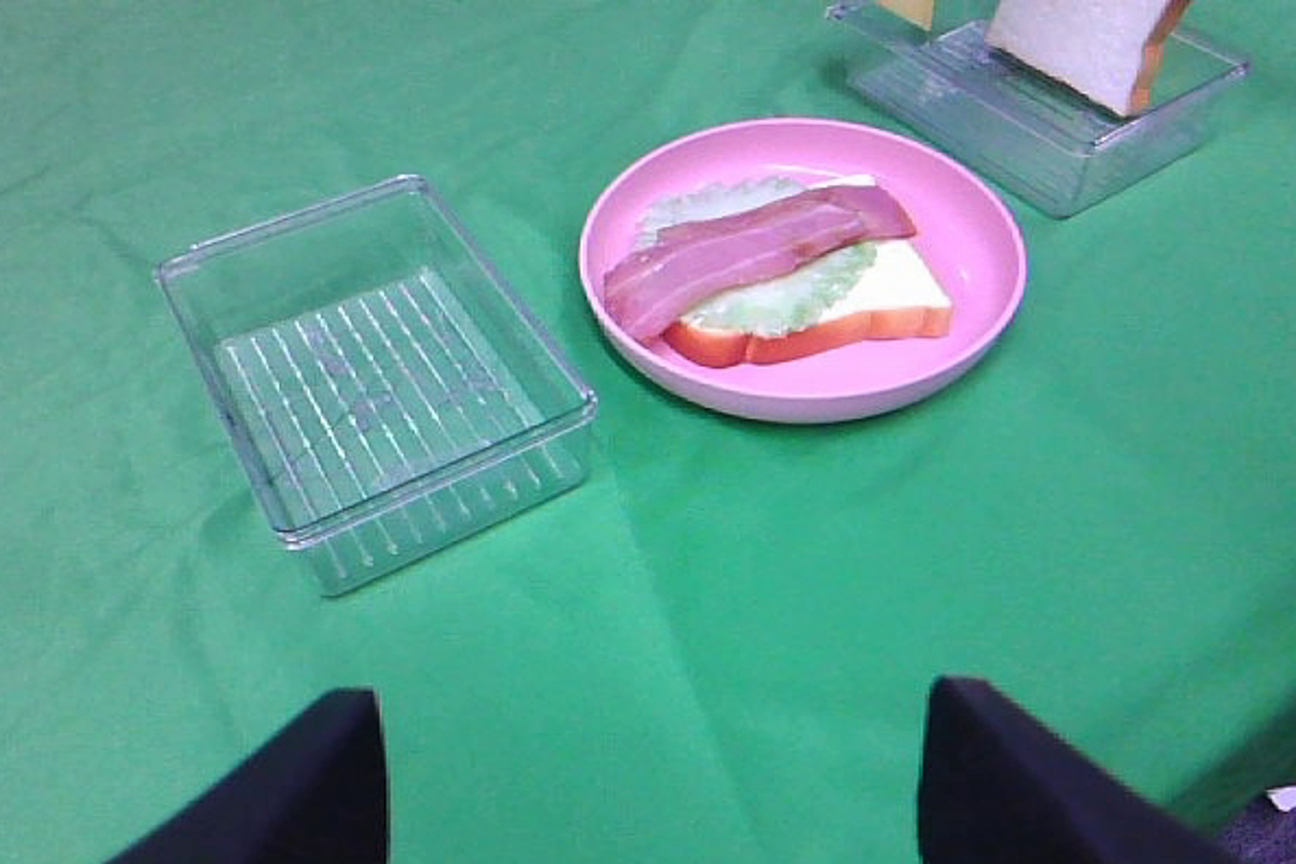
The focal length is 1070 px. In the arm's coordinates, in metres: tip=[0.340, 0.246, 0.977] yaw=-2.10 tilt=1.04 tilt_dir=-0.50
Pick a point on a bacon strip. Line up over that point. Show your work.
Bacon strip: at (699, 260)
Going straight down, the gripper lands: below the image
Gap right in the image ≈ 0.021 m
Gap up in the image ≈ 0.348 m
Image right, in the arm's axes = (cos(yaw), sin(yaw)) = (cos(-2.10), sin(-2.10)) = (-0.505, -0.863)
Image up, in the arm's axes = (-sin(yaw), cos(yaw)) = (0.863, -0.505)
Move = gap right × image right + gap up × image up = 0.021 × (-0.505, -0.863) + 0.348 × (0.863, -0.505) = (0.290, -0.194) m
Target = tip + move = (0.340, 0.246) + (0.290, -0.194) = (0.630, 0.052) m
Length of the move = √(0.290² + (-0.194)²) = 0.349 m
Already lined up (within 0.02 m)? 0.349 ≥ 0.02, so no
